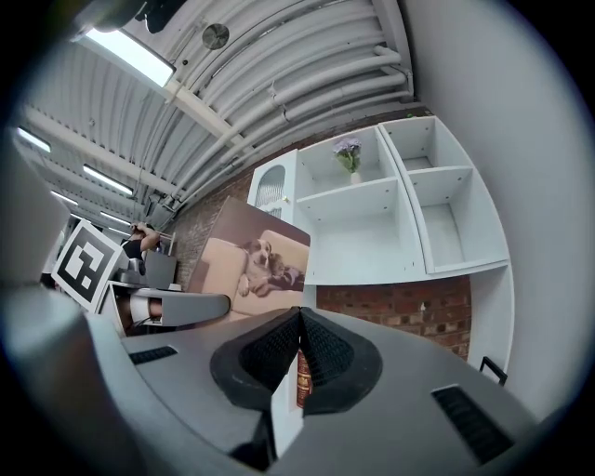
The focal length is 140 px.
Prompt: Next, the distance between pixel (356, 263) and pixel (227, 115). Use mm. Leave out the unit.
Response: 1932

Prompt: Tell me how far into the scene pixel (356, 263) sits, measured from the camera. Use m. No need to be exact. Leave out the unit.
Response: 0.60

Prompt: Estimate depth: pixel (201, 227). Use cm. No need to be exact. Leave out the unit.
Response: 173

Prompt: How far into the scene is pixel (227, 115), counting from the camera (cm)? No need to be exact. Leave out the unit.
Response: 119

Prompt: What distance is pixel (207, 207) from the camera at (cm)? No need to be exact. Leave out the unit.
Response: 181

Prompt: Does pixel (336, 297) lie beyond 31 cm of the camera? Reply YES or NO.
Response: YES

